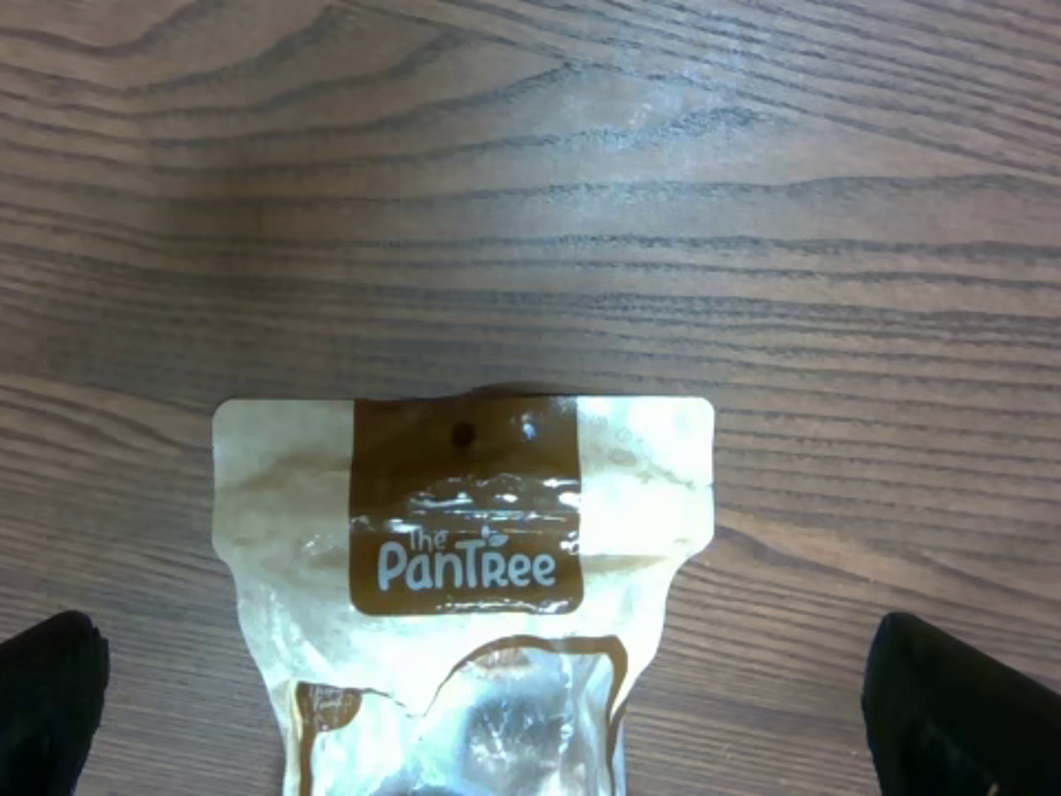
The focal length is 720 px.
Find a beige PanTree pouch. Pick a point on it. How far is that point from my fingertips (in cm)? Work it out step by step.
Where the fingertips would meet: at (466, 654), depth ≈ 9.5 cm
Beige PanTree pouch: at (458, 533), depth ≈ 21.5 cm
Forward = object depth − fingertip depth = 21.5 − 9.5 = 12.0 cm
Right of the fingertips ≈ -0.4 cm
Down from the fingertips ≈ 0.6 cm
Distance = √(forward² + right² + down²) = √(12.0² + (-0.4)² + 0.6²) = 12.0 cm
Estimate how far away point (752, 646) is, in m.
0.254
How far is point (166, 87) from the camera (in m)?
0.198
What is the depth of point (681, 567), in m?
0.244
